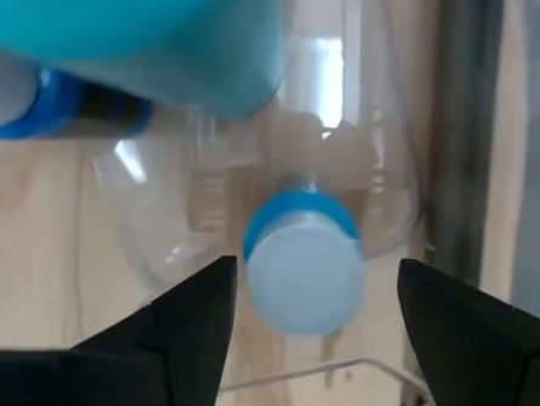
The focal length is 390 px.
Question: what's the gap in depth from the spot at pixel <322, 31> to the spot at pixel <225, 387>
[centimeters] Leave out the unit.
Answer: 2.8

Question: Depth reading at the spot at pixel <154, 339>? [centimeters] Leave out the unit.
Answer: 6.2

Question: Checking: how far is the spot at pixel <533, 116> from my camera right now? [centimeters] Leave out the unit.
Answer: 18.0

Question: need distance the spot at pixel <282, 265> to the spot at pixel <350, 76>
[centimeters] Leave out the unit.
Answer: 11.0

